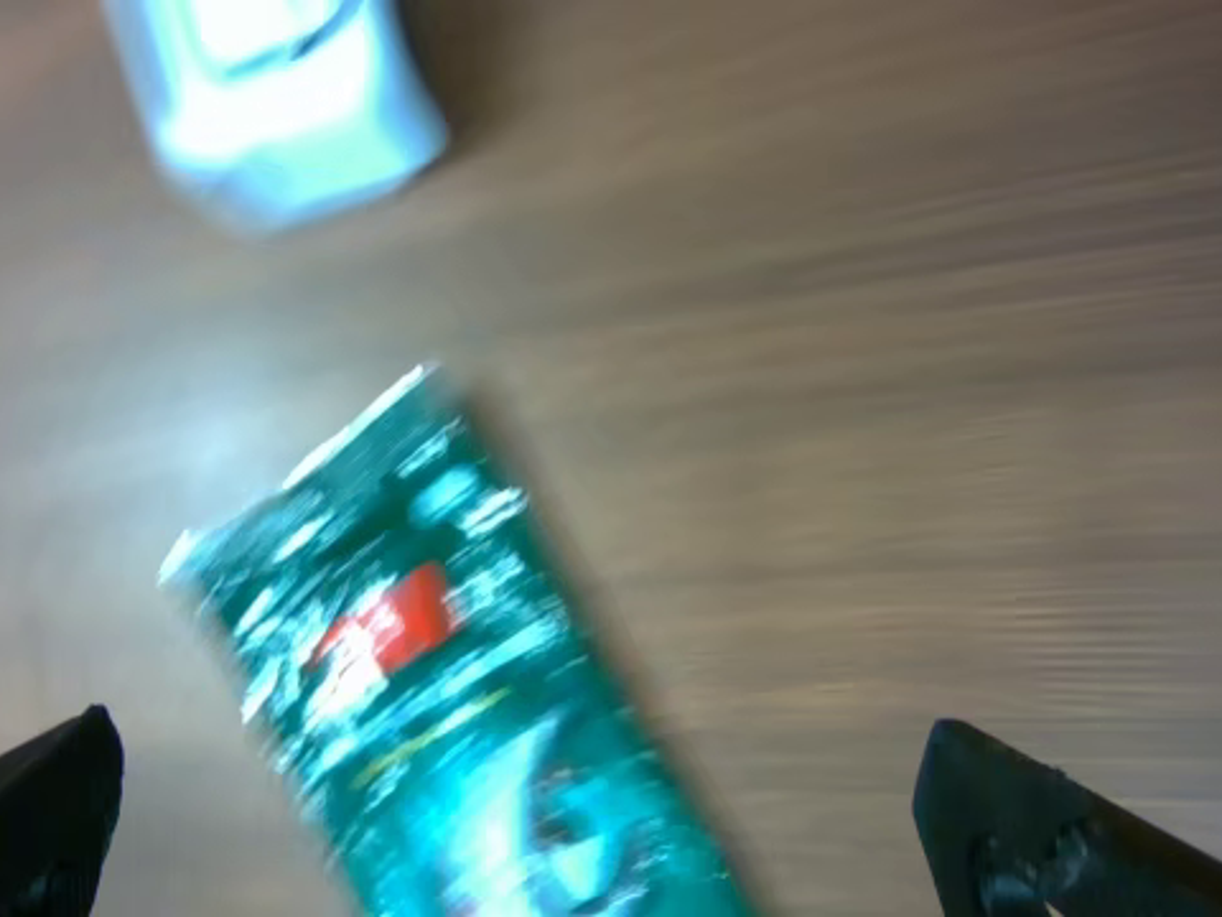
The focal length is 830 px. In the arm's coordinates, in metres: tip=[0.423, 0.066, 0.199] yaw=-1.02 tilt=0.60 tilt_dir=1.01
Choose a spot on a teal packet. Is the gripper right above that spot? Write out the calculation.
Teal packet: at (467, 755)
Where the gripper would land: (693, 613)
Offset right in the picture ≈ -0.083 m
Offset up in the picture ≈ -0.055 m
Picture right, in the arm's axes = (cos(yaw), sin(yaw)) = (cos(-1.02), sin(-1.02)) = (0.523, -0.852)
Picture up, in the arm's axes = (-sin(yaw), cos(yaw)) = (0.852, 0.523)
Move = offset right × picture right + offset up × picture up = -0.083 × (0.523, -0.852) + (-0.055) × (0.852, 0.523) = (-0.090, 0.042) m
Goal = tip + move = (0.423, 0.066) + (-0.090, 0.042) = (0.333, 0.108) m
Length of the move = √((-0.090)² + 0.042²) = 0.099 m
Lined up (within 0.02 m)? 0.099 ≥ 0.02, so no
